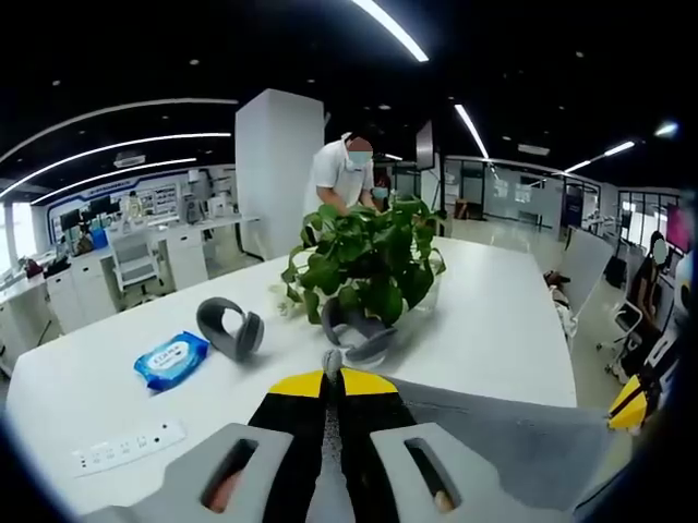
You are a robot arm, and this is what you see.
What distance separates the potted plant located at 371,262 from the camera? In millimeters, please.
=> About 442 mm
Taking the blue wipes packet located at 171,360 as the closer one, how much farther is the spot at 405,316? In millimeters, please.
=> About 229 mm
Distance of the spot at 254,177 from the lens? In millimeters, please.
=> About 2998 mm
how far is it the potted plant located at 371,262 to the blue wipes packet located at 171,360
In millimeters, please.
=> About 465 mm
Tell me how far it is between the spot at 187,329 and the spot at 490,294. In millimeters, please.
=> About 937 mm
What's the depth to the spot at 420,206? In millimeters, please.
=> About 478 mm
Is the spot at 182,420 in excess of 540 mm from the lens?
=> No
